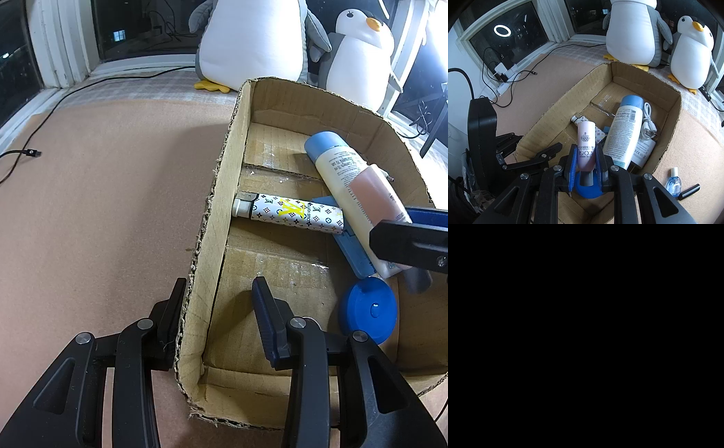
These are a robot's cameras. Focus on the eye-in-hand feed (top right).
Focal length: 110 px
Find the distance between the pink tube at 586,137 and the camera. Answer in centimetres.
11.3 centimetres
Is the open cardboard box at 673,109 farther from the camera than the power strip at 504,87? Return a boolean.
false
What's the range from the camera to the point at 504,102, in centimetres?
33.5 centimetres
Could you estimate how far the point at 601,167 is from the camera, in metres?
0.078 metres
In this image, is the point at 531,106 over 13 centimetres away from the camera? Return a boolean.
true
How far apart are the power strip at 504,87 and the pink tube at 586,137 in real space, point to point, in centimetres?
46.1 centimetres
